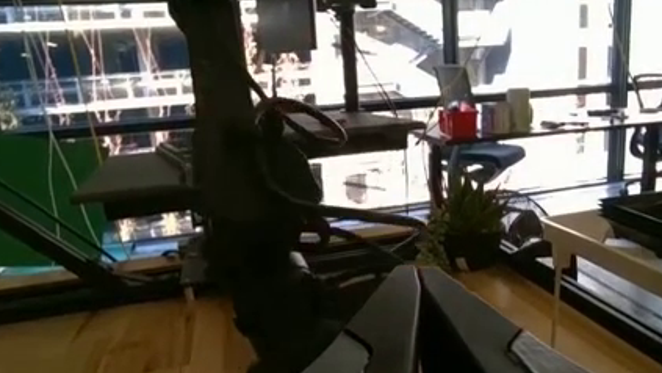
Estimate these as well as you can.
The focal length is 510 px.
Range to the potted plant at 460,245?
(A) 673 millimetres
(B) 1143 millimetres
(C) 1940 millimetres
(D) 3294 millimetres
(A)
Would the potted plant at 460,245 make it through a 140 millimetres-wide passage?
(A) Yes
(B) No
(A)
